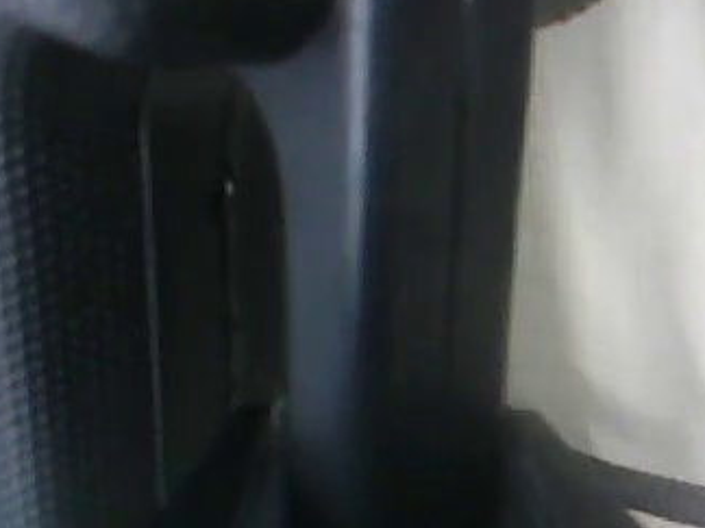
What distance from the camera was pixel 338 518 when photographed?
0.10m

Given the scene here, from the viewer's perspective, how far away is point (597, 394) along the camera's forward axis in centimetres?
21.8

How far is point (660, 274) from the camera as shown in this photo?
20.3cm

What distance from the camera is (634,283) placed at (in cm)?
20.7

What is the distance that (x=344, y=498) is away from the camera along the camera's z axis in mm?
97

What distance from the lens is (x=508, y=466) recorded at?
0.346 feet

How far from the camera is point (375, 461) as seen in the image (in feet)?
0.31

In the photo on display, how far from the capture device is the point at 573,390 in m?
0.22

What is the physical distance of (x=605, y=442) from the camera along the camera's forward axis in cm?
22.1

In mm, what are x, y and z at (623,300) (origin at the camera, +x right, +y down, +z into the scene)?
(53, 7, 209)

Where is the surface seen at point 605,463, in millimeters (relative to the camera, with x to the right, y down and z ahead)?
(53, 42, 222)
